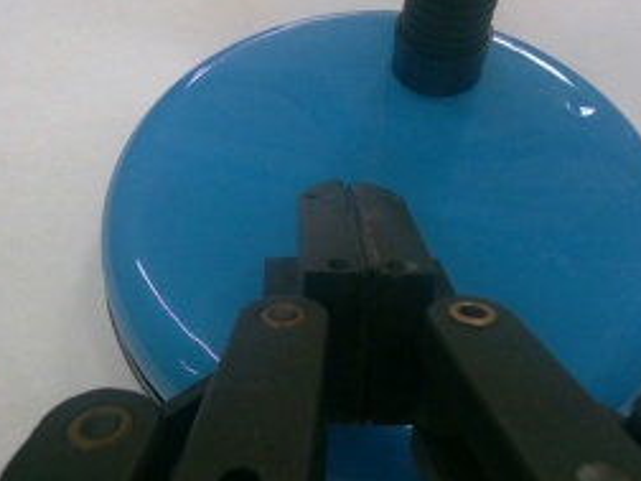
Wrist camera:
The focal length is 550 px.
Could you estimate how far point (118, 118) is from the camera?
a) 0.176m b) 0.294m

a)

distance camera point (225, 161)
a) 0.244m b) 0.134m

b)

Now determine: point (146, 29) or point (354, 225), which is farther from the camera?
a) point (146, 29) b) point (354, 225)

a)

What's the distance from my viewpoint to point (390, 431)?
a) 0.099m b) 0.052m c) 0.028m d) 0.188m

a)

